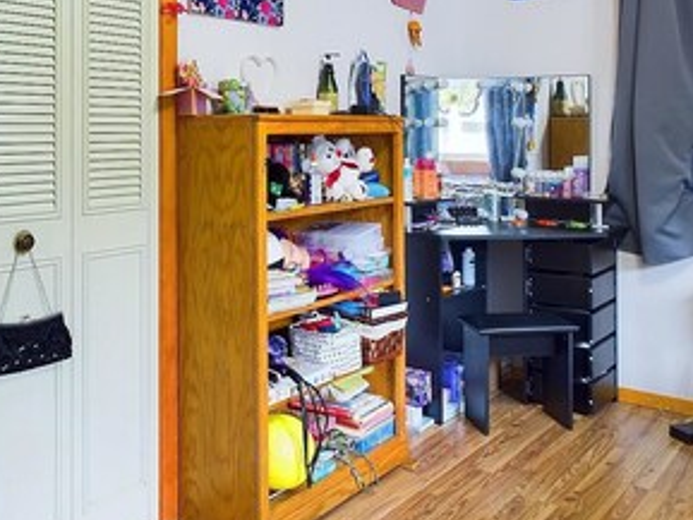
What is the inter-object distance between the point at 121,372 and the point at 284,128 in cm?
85

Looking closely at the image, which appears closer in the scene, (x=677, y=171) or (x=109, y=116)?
(x=109, y=116)

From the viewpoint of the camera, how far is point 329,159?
266 centimetres

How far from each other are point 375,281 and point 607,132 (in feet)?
4.89

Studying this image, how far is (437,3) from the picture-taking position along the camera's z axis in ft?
12.2

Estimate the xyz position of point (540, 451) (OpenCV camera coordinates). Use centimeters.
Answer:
(71, 69, 319)

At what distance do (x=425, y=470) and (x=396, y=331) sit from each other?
505 mm

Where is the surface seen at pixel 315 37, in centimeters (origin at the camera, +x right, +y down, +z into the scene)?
(-12, -84, 295)

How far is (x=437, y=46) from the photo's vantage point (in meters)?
3.74

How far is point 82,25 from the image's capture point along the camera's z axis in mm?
2071

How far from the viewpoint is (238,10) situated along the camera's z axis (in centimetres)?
256

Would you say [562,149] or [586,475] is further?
[562,149]

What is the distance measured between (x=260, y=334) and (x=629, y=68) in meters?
2.13

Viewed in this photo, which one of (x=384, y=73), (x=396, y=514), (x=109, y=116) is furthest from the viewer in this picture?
(x=384, y=73)

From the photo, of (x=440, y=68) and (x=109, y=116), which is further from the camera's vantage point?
(x=440, y=68)

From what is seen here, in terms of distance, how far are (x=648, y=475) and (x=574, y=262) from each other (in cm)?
87

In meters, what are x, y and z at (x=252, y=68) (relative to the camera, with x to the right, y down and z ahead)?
(-0.32, -0.66, 2.66)

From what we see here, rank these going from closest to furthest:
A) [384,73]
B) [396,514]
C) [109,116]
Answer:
[109,116], [396,514], [384,73]

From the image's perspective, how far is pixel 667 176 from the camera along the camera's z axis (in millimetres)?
3432

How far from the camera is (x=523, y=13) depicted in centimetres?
378

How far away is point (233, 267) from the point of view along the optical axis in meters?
2.32

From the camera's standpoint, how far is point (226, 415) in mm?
2399

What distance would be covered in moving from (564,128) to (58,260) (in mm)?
2451
